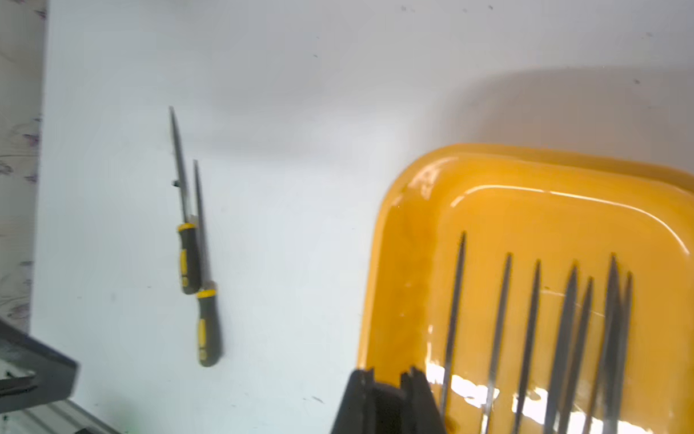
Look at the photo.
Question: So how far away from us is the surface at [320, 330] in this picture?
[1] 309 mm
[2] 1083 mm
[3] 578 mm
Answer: [1] 309 mm

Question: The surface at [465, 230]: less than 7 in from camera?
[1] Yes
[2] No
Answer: [2] No

